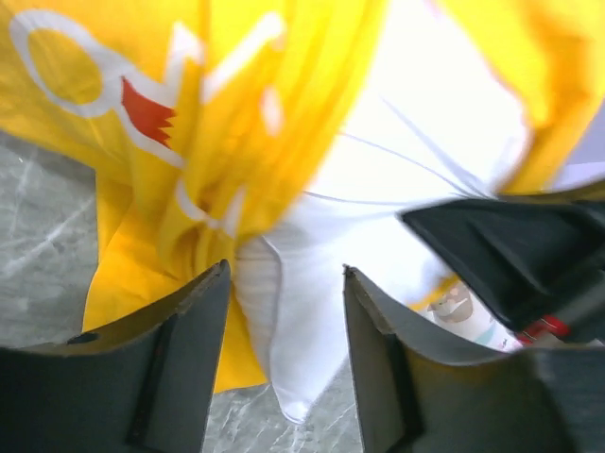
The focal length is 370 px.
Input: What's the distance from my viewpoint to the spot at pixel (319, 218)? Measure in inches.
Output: That's 7.0 inches.
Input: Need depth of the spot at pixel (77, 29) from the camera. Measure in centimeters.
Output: The camera is 13.7 centimeters from the spot at pixel (77, 29).
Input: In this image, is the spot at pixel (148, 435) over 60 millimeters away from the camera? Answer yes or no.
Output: yes
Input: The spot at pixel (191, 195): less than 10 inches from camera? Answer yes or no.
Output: yes
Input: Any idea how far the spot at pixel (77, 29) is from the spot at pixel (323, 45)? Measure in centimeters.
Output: 9.2 centimeters
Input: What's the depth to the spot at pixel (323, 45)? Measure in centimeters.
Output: Roughly 13.4 centimeters from the viewpoint.
